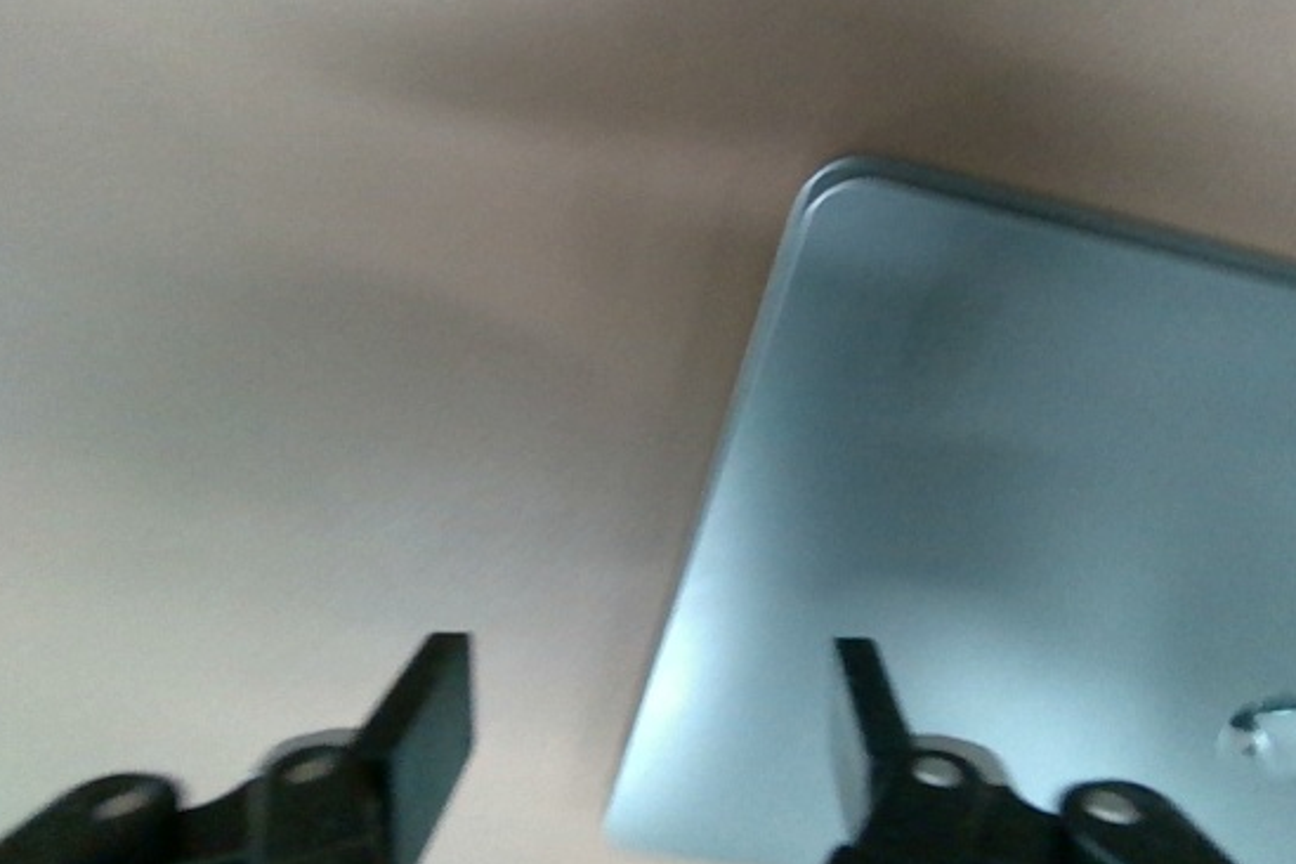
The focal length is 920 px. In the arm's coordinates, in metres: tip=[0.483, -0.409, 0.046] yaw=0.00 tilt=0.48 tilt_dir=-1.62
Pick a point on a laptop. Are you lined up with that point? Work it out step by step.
Laptop: pixel (1117, 475)
Spot straight below the gripper: (665, 502)
Error right in the picture ≈ 0.094 m
Error up in the picture ≈ 0.013 m
Picture right, in the arm's axes = (cos(yaw), sin(yaw)) = (cos(0.00), sin(0.00)) = (1.000, 0.000)
Picture up, in the arm's axes = (-sin(yaw), cos(yaw)) = (0.000, 1.000)
Move = error right × picture right + error up × picture up = 0.094 × (1.000, 0.000) + 0.013 × (0.000, 1.000) = (0.094, 0.013) m
Goal = tip + move = (0.483, -0.409) + (0.094, 0.013) = (0.577, -0.396) m
Distance to move = √(0.094² + 0.013²) = 0.095 m
Lined up (within 0.02 m)? 0.095 ≥ 0.02, so no
